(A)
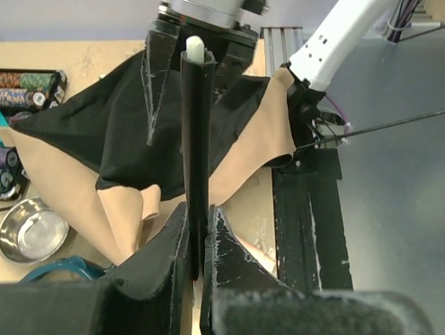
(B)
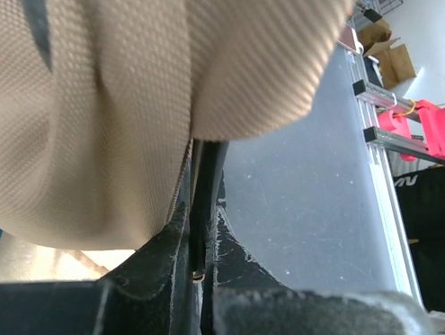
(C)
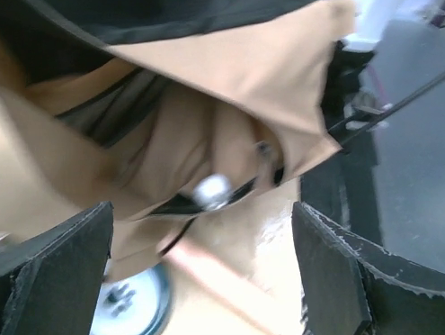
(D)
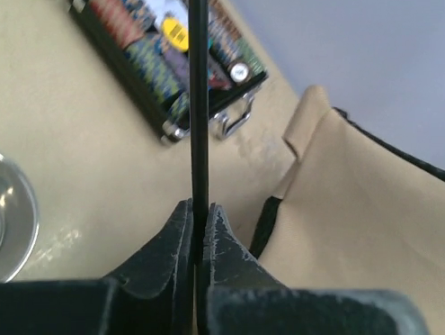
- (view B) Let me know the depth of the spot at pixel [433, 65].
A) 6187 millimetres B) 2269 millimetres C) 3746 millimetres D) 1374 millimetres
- B
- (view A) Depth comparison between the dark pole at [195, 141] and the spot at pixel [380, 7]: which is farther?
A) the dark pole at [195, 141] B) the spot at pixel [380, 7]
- B
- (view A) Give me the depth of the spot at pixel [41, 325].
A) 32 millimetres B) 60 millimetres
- A
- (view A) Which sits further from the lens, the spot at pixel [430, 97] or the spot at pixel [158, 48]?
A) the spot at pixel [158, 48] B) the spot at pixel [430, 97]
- B
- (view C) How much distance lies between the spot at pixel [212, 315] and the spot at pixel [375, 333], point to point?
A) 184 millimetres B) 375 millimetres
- B
